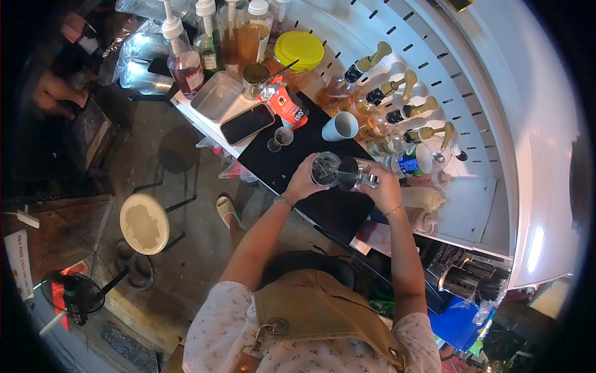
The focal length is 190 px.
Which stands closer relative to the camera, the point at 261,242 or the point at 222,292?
the point at 222,292

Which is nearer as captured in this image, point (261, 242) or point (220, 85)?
point (261, 242)

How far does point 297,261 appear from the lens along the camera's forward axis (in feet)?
1.55

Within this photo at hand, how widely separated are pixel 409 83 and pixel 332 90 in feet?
0.77

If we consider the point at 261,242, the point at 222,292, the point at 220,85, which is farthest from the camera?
the point at 220,85

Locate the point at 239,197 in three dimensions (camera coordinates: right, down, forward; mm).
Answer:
(-354, 85, 1227)

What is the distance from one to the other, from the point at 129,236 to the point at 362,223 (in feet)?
3.41

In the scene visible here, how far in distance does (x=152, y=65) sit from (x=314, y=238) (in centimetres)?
134.3

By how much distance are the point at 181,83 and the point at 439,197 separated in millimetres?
790

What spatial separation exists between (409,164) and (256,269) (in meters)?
0.48

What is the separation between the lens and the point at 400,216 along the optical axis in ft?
1.02

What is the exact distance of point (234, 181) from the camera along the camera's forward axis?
4.114 ft

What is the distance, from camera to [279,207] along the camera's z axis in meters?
0.44

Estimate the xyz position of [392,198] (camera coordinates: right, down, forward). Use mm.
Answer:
(184, 26, 321)

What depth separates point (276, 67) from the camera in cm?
46.5

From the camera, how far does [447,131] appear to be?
0.30 metres

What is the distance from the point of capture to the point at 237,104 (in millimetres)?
518

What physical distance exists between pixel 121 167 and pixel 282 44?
138.3 centimetres

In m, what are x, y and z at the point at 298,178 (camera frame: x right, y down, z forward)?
(0.015, -0.015, 0.493)

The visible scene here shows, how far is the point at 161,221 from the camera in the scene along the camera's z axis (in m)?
0.70

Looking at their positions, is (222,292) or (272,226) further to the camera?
(272,226)

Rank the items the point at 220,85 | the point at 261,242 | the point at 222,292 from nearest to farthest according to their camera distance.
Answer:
the point at 222,292
the point at 261,242
the point at 220,85

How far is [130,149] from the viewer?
0.99 meters
